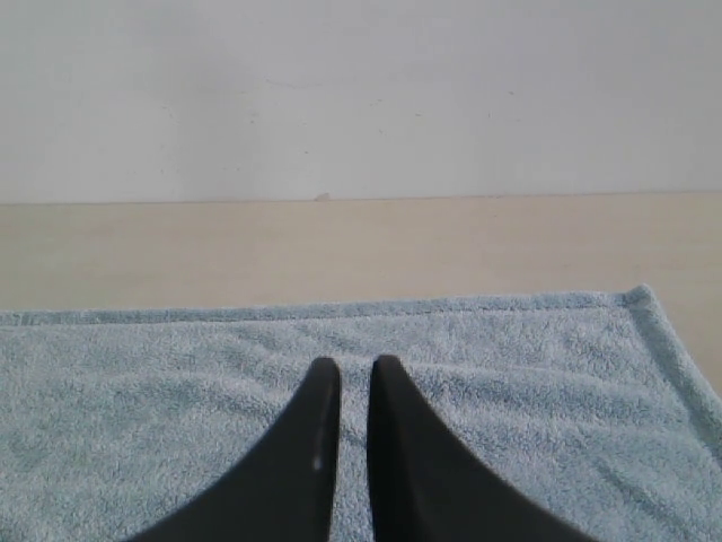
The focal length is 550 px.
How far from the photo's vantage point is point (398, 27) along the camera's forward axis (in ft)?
1.938

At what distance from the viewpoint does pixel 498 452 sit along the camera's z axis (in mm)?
340

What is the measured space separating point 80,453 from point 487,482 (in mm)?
384

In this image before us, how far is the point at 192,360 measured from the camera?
1.482 feet

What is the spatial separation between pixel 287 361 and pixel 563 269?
266 millimetres

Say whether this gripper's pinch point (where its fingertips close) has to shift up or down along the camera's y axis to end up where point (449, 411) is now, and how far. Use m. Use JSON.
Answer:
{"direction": "down", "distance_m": 0.078}

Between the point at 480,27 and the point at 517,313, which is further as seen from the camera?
the point at 480,27

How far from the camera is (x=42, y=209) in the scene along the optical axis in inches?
31.28

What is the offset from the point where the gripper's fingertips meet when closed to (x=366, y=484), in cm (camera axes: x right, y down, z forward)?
(0.5, 10.8, 20.9)

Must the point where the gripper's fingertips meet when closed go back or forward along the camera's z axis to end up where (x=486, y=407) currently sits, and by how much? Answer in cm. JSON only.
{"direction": "forward", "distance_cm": 25.1}

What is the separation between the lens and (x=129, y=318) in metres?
0.520

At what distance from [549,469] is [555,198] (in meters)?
0.393

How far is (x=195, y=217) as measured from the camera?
0.720m

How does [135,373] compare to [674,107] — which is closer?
[135,373]

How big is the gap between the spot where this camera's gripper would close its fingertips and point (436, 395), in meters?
0.279

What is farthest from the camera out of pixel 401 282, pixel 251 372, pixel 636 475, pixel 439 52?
pixel 439 52

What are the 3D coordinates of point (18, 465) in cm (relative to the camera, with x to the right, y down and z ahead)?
(-22.8, 14.6, 37.5)

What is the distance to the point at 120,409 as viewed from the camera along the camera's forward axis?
41.2 centimetres

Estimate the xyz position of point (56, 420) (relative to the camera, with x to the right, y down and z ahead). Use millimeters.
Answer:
(-220, 126, 409)

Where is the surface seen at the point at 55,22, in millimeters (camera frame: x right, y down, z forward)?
(-356, -265, 660)

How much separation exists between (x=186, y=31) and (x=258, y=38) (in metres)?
0.085

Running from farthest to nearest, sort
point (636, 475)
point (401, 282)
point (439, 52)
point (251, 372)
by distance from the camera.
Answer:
point (439, 52), point (401, 282), point (251, 372), point (636, 475)

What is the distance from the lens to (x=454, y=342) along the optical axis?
17.00 inches

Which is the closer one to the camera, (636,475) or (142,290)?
(636,475)

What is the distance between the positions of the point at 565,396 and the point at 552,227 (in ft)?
0.845

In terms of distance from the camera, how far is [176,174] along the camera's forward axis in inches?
29.31

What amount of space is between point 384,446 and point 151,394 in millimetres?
376
